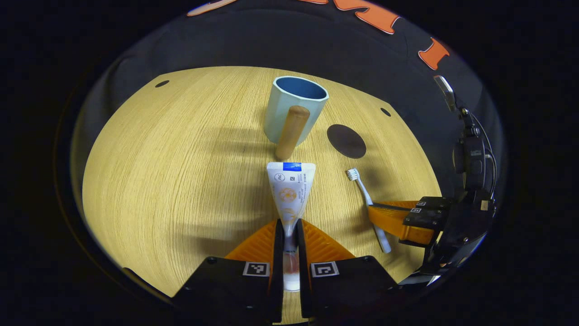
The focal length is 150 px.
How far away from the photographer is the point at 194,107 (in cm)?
26.3

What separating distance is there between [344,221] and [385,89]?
636mm

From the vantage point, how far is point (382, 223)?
6.79 inches

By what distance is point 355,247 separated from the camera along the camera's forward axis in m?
0.180

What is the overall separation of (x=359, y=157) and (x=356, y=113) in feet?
0.647

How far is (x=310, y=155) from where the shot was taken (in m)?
0.253

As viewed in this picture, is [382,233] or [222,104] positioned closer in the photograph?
[382,233]

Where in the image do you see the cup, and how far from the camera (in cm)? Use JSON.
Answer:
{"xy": [295, 111], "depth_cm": 15.4}

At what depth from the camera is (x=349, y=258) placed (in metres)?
0.078

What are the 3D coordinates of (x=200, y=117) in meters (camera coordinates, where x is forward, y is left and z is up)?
(0.251, 0.194, 0.119)

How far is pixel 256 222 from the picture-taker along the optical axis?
0.178 m

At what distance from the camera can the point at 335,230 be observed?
0.191 metres

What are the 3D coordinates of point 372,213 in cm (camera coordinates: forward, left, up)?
(19.7, -13.5, -8.7)

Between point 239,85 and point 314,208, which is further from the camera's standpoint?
point 239,85

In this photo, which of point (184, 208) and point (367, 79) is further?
point (367, 79)

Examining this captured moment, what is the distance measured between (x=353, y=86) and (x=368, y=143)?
36.4 cm

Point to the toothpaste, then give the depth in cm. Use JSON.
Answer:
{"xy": [289, 192], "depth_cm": 14.2}

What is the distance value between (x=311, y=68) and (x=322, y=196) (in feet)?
1.654

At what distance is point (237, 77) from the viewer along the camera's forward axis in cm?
35.9
